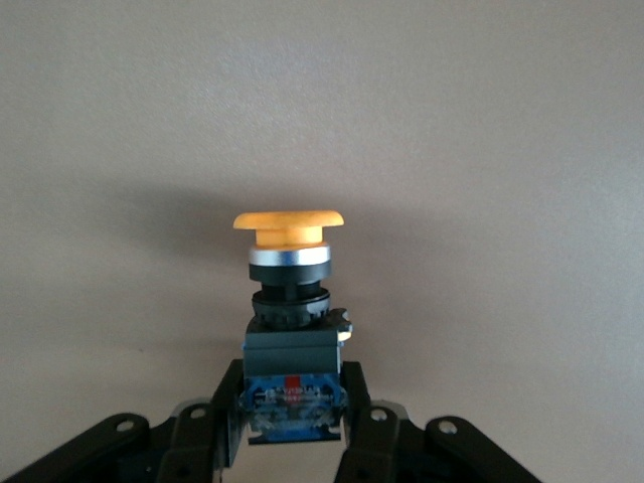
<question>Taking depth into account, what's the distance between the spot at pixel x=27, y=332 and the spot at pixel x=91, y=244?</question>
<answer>About 6 cm</answer>
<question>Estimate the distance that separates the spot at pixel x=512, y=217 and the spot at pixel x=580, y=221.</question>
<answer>About 4 cm</answer>
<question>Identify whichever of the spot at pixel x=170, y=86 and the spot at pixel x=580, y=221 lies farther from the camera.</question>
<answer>The spot at pixel x=580, y=221</answer>
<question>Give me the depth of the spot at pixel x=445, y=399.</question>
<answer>About 22 cm</answer>
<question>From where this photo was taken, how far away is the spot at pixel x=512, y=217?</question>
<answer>About 20 cm</answer>
